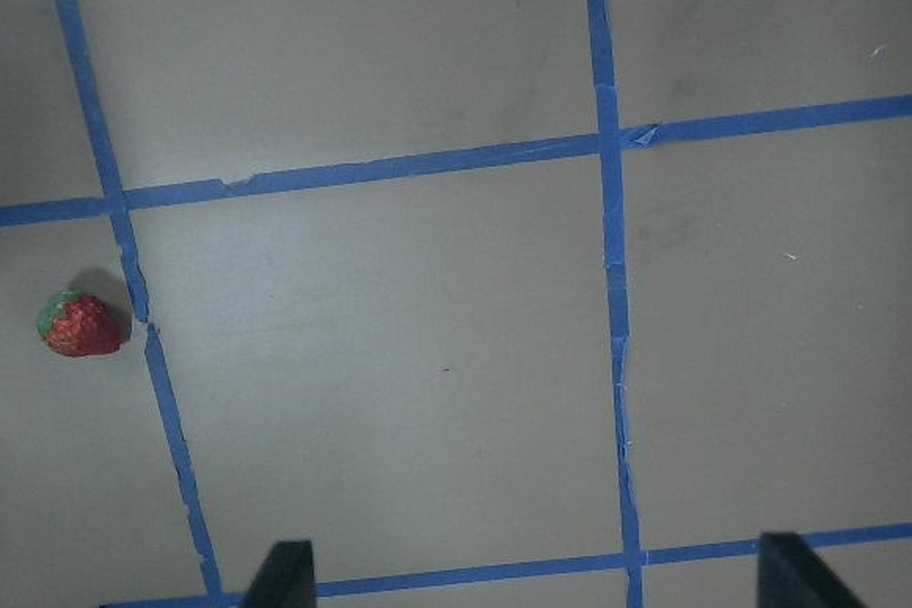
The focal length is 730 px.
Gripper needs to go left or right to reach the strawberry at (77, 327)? Hmm, left.
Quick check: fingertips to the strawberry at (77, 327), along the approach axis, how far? Still 18.5 cm.
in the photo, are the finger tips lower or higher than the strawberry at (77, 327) In the photo, the finger tips appear lower than the strawberry at (77, 327).
